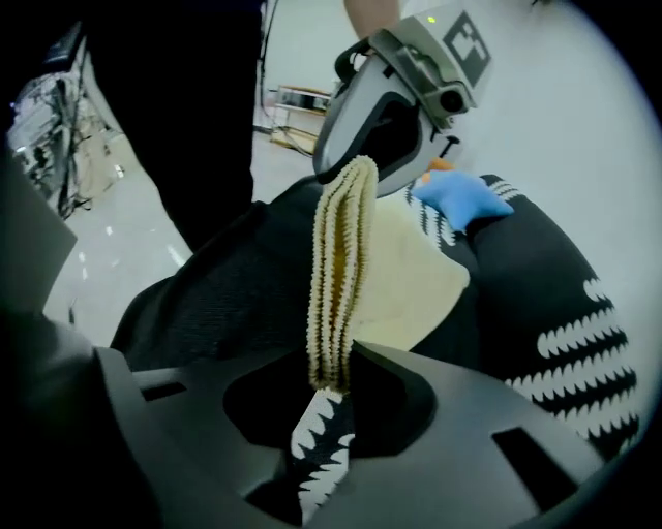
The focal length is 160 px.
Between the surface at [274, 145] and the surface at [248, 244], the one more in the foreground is the surface at [248, 244].
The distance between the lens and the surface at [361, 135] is 3.2 in.
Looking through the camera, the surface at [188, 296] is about 5.9 in away.
